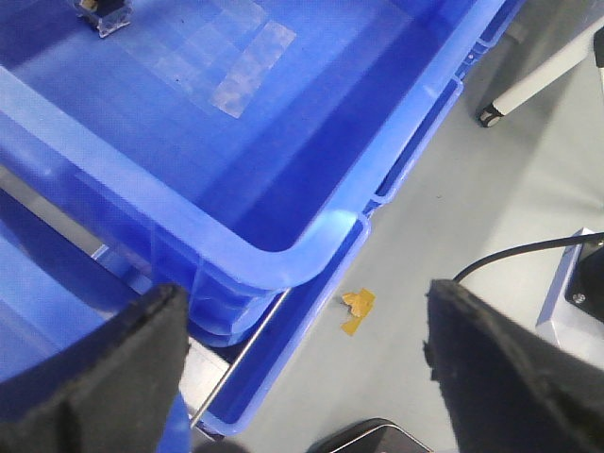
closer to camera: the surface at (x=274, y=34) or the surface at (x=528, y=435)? the surface at (x=528, y=435)
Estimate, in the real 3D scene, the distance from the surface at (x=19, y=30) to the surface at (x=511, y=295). 140.9 cm
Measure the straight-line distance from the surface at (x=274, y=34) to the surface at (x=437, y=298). 43.3 cm
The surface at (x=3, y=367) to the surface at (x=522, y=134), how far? 187.4 cm
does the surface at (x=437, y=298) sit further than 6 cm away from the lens yes
